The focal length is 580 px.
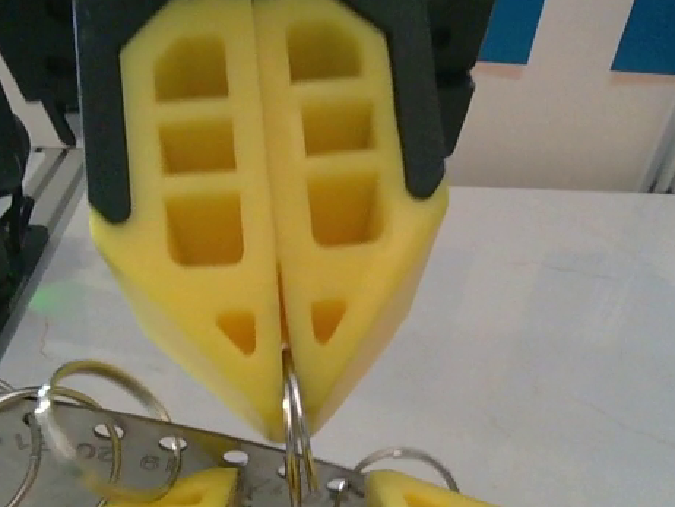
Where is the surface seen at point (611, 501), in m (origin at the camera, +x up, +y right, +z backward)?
(-0.131, 0.144, -0.303)

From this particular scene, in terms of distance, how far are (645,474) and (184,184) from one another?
1.111 feet

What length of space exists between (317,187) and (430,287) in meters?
0.405

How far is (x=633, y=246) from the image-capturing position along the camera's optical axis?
23.40 inches

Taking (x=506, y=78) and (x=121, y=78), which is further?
(x=506, y=78)

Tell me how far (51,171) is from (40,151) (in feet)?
0.219

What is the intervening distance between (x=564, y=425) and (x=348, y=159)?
32.2 centimetres

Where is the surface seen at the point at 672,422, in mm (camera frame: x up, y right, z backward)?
(-106, 209, -365)

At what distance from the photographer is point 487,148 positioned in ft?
2.460

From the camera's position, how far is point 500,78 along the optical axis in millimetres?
709

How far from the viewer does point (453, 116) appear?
0.138 m

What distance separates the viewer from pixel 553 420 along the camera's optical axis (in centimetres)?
35.4

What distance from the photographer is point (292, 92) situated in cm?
8.3

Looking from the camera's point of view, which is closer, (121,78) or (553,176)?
(121,78)

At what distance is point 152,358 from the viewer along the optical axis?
35.5cm

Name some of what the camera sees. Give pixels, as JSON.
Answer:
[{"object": "perforated metal strip", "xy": [164, 458]}]

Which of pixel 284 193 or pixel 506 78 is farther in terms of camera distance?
pixel 506 78

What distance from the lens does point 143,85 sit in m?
0.081
